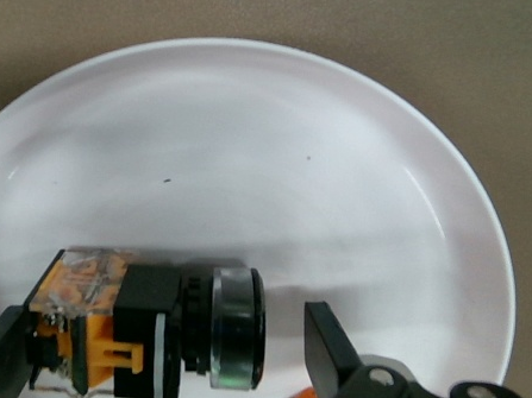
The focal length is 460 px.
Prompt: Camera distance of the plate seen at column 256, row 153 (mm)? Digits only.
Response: 144

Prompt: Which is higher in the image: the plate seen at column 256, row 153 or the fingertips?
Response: the plate seen at column 256, row 153

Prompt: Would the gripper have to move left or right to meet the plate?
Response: right

